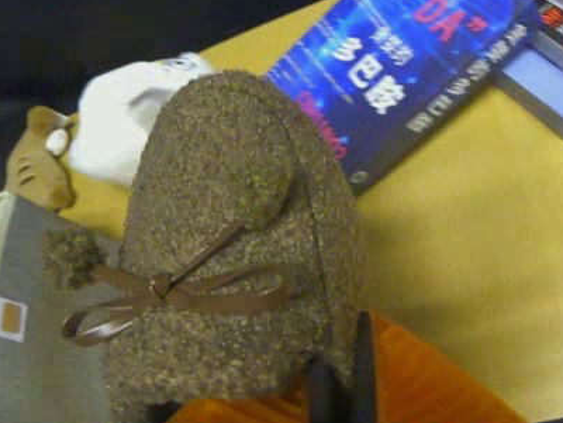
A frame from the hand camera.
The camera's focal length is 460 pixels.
Distance of the spot at pixel 389,210 from the lens? Spell it out. Thirty-seven centimetres.
the spot at pixel 548,385 vs the spot at pixel 325,329, which is further away The spot at pixel 548,385.
Tell me the distance between the spot at pixel 59,105 and the spot at pixel 548,385. Spell it out. Eighty-eight centimetres.
What is the depth value of the spot at pixel 560,196? Spell it out. Twenty-nine centimetres.
Is the spot at pixel 59,105 nearer the camera than the spot at pixel 279,337, or is it the reverse? The spot at pixel 279,337.
Guess how far the spot at pixel 525,361 is from the lens. Spell it out. Twenty-six centimetres.
